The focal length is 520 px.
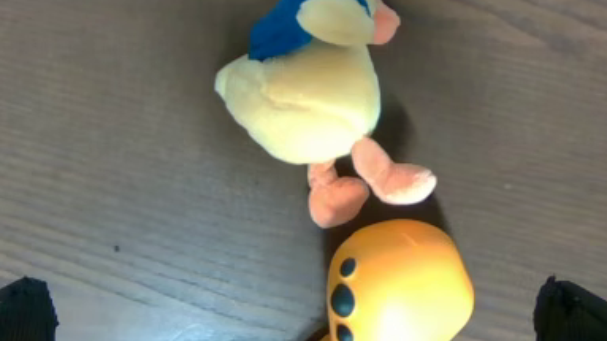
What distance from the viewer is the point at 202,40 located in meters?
0.281

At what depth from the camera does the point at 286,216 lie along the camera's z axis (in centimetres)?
28.1

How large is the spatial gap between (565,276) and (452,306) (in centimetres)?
10.0

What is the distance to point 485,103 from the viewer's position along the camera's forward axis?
0.291m

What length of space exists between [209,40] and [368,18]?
0.101 metres

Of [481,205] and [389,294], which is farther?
[481,205]

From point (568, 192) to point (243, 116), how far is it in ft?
0.624

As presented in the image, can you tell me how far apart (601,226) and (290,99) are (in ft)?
0.644

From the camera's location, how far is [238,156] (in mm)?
280

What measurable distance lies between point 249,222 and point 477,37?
16.6 cm

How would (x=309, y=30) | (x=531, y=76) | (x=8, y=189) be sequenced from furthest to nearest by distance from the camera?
(x=531, y=76)
(x=8, y=189)
(x=309, y=30)

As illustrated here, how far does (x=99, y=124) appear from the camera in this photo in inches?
10.82

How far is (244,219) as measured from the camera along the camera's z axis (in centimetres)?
27.9

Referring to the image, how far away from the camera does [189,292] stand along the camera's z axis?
0.903ft

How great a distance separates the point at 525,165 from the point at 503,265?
5.7 centimetres

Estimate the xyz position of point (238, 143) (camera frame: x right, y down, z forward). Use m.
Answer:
(-0.036, -0.015, 0.280)

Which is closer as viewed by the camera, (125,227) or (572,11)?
(125,227)

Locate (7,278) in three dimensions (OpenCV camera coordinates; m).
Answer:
(-0.155, 0.056, 0.268)

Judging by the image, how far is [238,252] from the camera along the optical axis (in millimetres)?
278

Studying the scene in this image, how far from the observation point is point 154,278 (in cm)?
27.4

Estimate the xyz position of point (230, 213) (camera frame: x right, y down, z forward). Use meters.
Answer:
(-0.039, 0.022, 0.278)

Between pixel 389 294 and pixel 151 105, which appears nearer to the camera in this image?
pixel 389 294

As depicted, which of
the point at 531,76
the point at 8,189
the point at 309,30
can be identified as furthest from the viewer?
the point at 531,76
